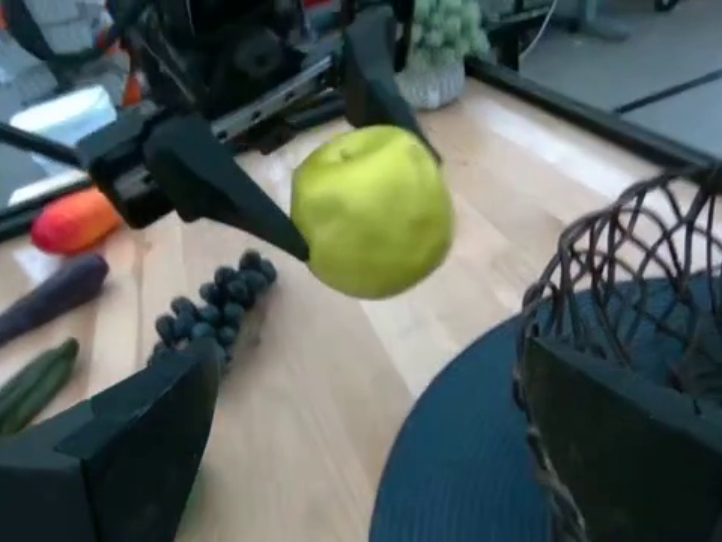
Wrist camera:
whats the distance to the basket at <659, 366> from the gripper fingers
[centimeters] About 26.0 cm.
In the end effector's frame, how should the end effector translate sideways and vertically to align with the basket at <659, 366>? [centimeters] Right 18.8 cm / down 9.6 cm.
